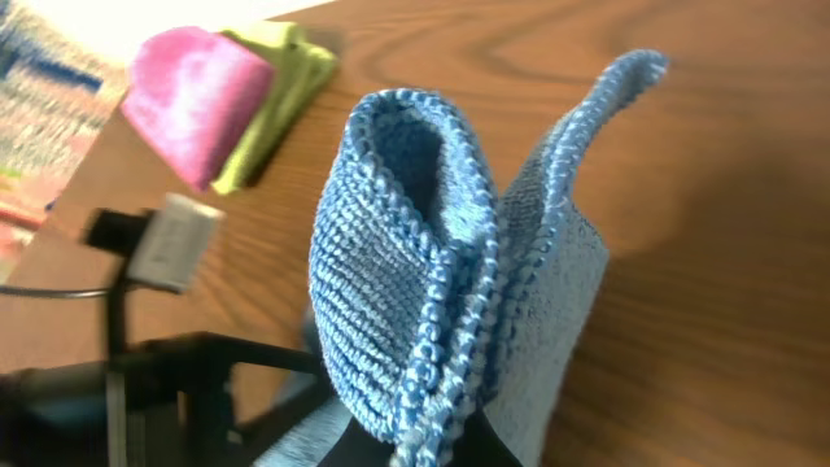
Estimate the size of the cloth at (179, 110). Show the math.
Real size ≈ 12.3 cm
Edge pixels: (155, 150), (225, 38)
Apparent size = √((225 − 155)² + (150 − 38)²) = 132 px
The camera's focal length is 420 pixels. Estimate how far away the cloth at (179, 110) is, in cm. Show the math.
Depth = focal length × real size / apparent size = 420 × 12.3 / 132 = 39.1 cm
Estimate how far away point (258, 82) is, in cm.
35.3
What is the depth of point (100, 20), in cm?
77.4
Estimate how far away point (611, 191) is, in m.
0.214
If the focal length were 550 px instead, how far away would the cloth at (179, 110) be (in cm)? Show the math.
Depth = focal length × real size / apparent size = 550 × 12.3 / 132 = 51.2 cm
